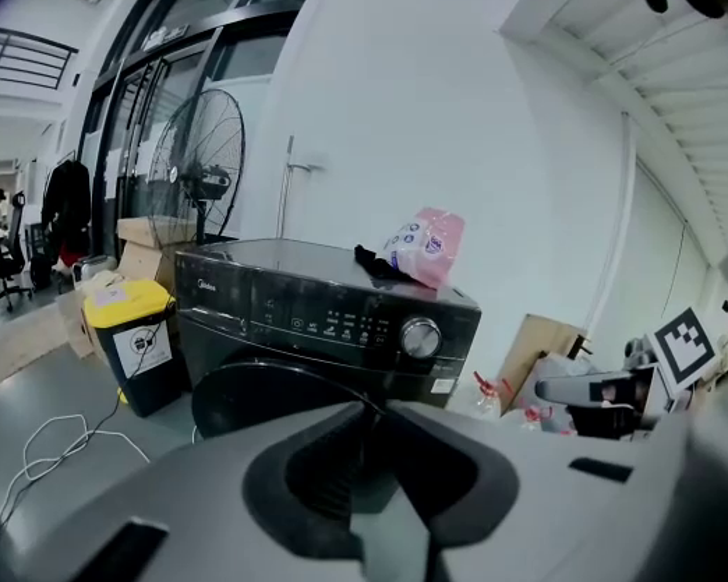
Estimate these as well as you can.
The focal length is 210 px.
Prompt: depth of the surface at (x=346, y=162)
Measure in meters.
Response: Close to 0.930m.

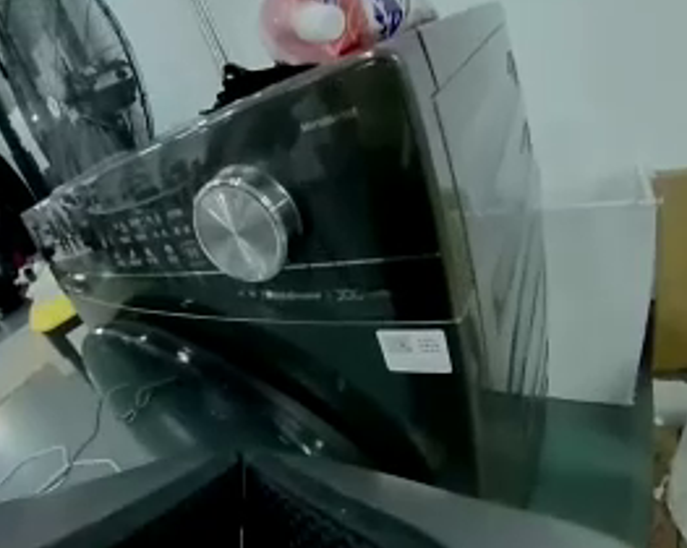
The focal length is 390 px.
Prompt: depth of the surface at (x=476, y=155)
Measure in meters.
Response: Close to 0.233m.

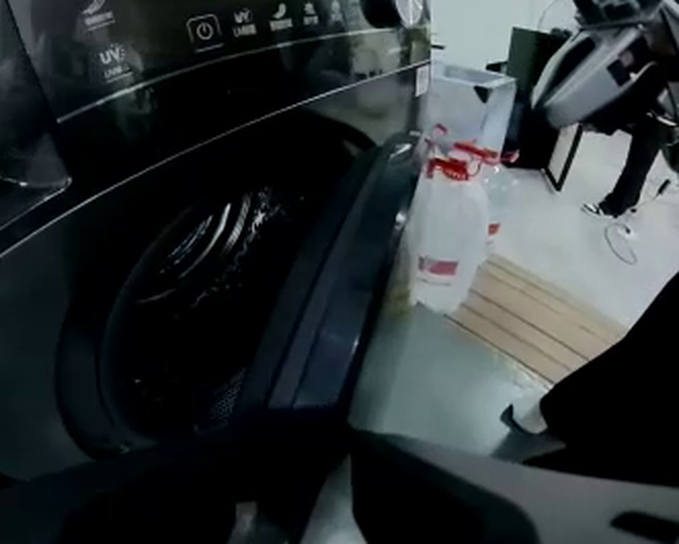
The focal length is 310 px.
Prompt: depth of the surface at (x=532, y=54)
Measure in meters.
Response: Close to 2.129m.

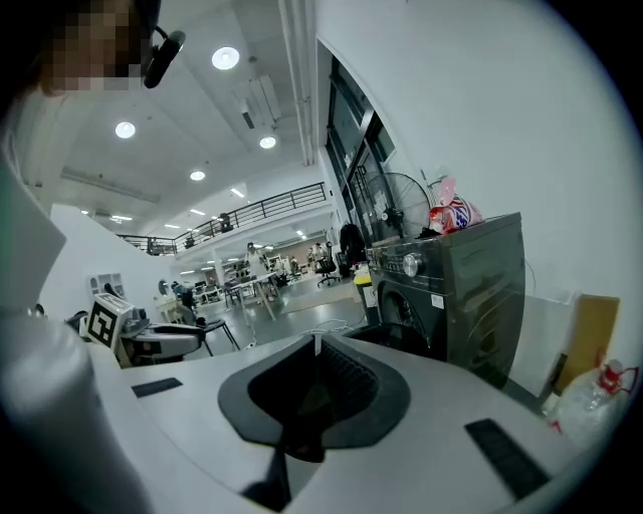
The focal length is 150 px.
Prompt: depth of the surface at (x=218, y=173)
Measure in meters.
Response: Close to 4.217m.

